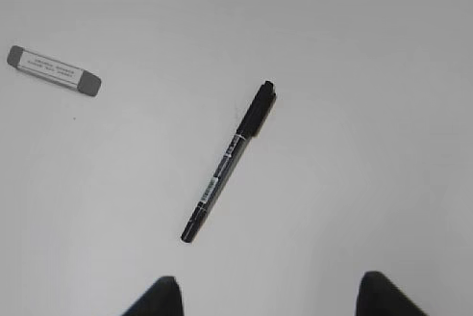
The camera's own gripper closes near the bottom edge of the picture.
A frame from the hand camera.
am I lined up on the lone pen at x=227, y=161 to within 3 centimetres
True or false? false
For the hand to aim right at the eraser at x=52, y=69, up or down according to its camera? up
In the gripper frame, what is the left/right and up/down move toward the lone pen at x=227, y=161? 3.0 centimetres left, 3.9 centimetres down
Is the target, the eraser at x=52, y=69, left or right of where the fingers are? left
